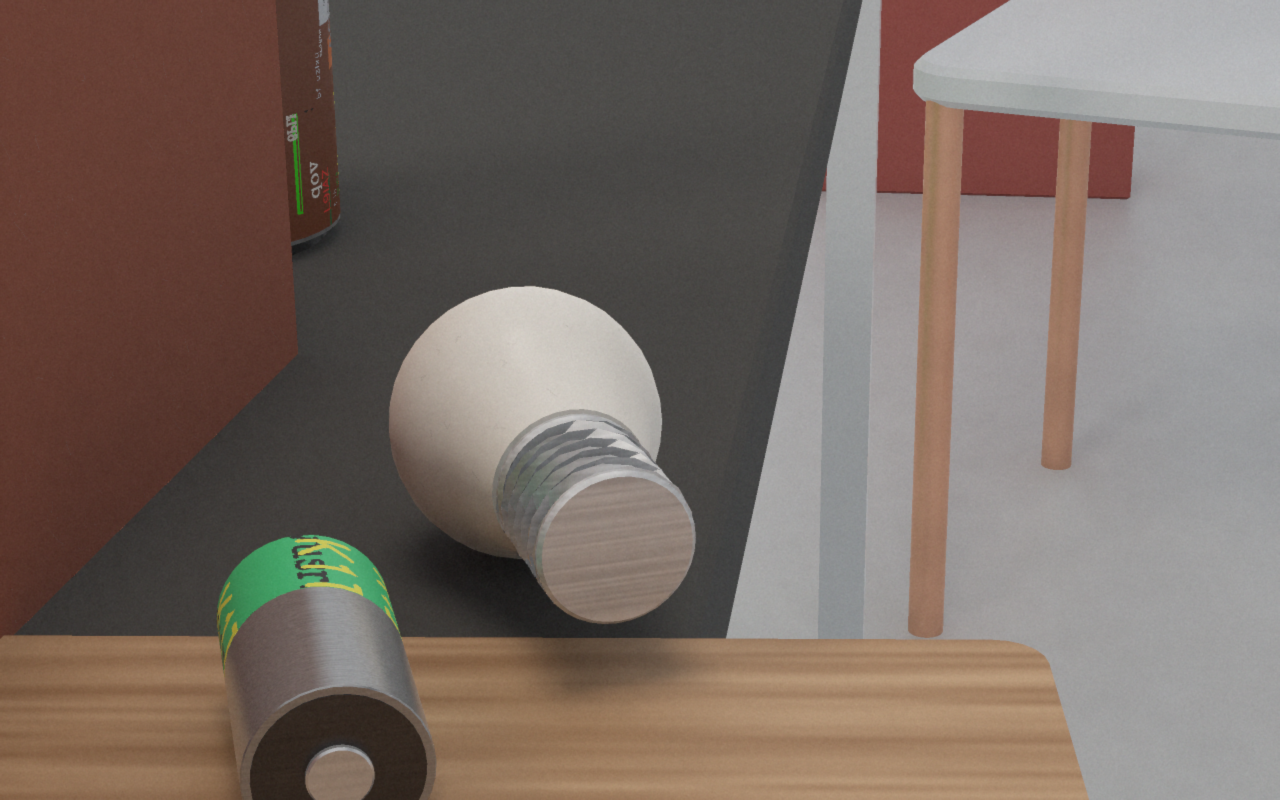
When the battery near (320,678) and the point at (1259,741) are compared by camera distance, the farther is the point at (1259,741).
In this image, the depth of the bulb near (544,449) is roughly 36.3 cm.
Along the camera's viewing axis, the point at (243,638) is 33.1 cm out.
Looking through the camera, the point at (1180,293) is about 267.9 cm away.
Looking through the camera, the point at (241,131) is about 46.9 cm away.
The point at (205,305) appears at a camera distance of 45.6 cm.
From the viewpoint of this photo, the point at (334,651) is 31.7 cm away.
